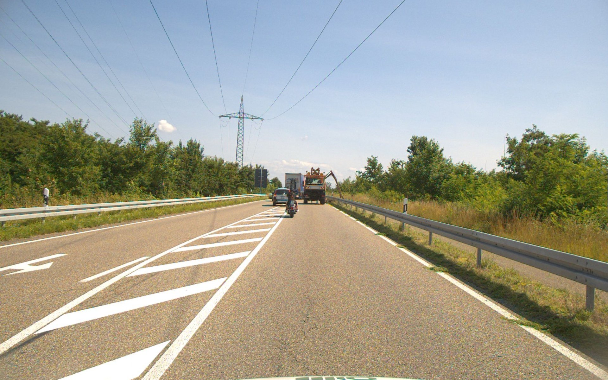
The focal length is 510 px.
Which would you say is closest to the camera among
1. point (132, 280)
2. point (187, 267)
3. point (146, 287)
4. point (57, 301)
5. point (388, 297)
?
point (57, 301)

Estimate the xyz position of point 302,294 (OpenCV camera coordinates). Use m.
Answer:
(-0.09, 1.50, 7.49)

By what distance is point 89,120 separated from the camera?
31.3 m

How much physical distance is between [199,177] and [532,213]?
173ft

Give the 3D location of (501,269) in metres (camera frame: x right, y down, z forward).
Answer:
(3.85, 1.58, 10.23)

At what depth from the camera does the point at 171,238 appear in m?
15.1

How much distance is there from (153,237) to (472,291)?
10.4m

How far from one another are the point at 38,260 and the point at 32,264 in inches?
19.7

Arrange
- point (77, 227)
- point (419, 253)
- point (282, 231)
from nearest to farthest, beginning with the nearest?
point (419, 253) < point (77, 227) < point (282, 231)

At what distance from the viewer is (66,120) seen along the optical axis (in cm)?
3299

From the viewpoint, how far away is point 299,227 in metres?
20.3

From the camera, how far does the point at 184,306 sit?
671 centimetres

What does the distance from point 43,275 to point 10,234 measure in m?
6.18

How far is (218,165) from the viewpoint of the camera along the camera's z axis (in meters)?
79.8

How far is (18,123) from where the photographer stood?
7879 centimetres

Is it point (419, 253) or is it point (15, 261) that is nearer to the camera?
point (15, 261)

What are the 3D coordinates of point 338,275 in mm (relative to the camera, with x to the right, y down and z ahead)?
(540, 1513, 9199)

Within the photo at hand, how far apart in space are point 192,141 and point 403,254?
56.3 metres

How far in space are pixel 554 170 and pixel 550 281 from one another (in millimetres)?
10159

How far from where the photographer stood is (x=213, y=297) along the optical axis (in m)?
7.19

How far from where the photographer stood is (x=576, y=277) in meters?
6.41

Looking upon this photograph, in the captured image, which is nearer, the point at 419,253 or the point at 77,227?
the point at 419,253

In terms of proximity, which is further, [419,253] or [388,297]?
[419,253]
